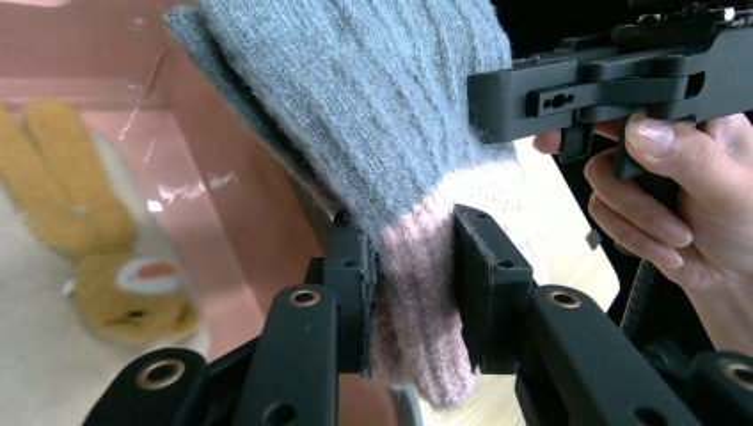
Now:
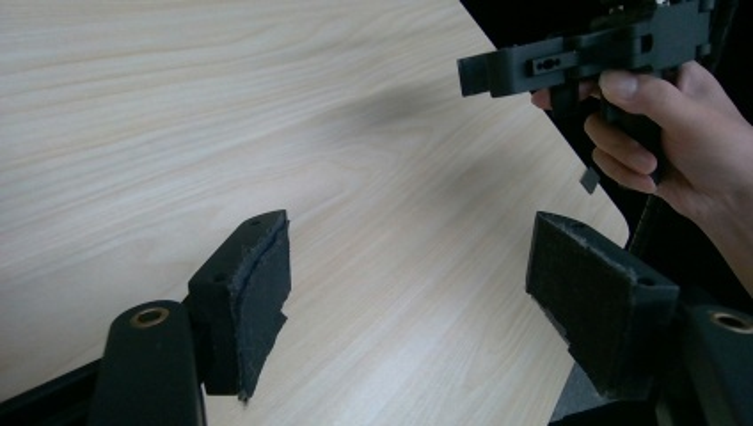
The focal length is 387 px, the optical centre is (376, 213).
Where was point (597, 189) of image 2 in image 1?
[598, 247]
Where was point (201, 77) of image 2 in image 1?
hidden
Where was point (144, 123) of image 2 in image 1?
hidden
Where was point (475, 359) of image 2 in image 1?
hidden
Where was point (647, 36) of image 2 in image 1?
moved
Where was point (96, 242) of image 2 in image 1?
hidden
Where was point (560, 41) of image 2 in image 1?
moved
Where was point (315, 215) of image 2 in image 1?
hidden
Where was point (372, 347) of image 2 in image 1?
hidden
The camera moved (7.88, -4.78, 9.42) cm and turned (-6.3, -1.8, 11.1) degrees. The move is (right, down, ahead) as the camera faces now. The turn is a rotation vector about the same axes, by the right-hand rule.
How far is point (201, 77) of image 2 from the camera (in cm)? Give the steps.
Match in image 1: hidden, so can't triangulate
Depth by eye ≈ 25.4 cm
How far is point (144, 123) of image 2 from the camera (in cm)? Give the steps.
Match in image 1: hidden, so can't triangulate
Depth by eye ≈ 22.3 cm
